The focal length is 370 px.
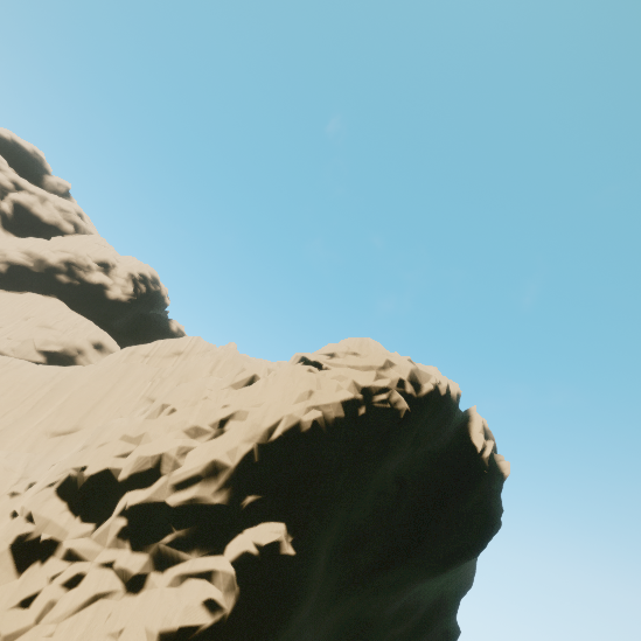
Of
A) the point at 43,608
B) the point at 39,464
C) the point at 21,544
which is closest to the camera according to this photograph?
the point at 43,608

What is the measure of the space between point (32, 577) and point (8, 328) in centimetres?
6634

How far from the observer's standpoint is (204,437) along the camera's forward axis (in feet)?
51.6

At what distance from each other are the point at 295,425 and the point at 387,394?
17.9ft

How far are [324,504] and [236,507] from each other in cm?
343

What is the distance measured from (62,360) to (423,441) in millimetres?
67857

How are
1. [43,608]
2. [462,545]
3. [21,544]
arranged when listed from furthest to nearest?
[462,545]
[21,544]
[43,608]

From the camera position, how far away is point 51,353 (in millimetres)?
63907

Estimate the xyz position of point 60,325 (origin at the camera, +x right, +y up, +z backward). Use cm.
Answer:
(-4918, -98, -6819)

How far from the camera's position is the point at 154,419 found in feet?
57.1

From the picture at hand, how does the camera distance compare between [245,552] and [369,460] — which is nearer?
[245,552]

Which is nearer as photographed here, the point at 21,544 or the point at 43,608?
the point at 43,608

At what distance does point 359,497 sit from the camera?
54.9 feet

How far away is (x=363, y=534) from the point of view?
1717 centimetres

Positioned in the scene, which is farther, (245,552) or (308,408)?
(308,408)

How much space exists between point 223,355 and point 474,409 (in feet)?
59.3

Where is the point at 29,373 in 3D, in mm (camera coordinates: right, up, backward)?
(-22157, -4035, -27595)

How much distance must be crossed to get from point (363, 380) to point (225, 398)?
21.7ft

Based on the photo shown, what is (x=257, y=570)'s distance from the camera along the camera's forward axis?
13313 mm

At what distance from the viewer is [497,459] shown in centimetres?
2293

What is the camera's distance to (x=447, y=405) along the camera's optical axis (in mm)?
21322

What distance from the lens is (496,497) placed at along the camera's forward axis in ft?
67.6

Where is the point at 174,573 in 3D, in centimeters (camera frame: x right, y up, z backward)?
(-517, -891, -1339)
